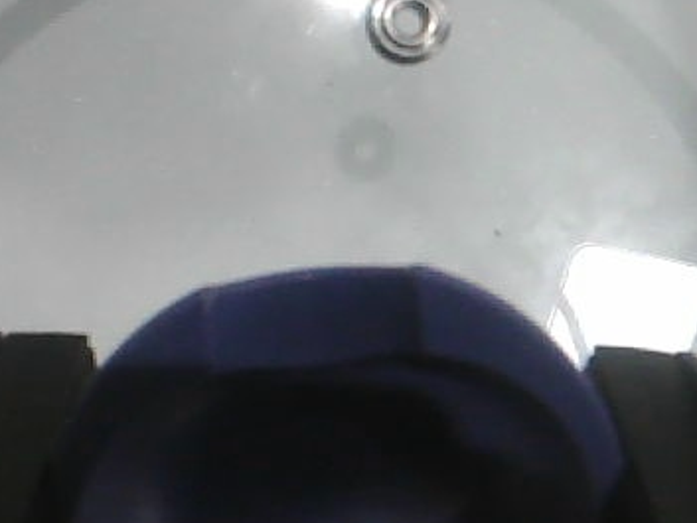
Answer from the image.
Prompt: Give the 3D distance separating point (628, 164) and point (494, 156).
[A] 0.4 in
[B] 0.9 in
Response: [B] 0.9 in

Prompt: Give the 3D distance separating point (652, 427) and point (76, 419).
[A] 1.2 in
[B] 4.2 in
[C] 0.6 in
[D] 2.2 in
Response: [D] 2.2 in

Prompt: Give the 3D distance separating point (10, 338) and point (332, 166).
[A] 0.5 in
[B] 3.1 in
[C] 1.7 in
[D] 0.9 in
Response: [B] 3.1 in

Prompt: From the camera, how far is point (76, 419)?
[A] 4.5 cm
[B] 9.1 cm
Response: [B] 9.1 cm

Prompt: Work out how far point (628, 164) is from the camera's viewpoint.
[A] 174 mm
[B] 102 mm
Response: [A] 174 mm

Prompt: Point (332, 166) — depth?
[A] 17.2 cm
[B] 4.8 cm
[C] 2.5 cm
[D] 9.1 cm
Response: [A] 17.2 cm

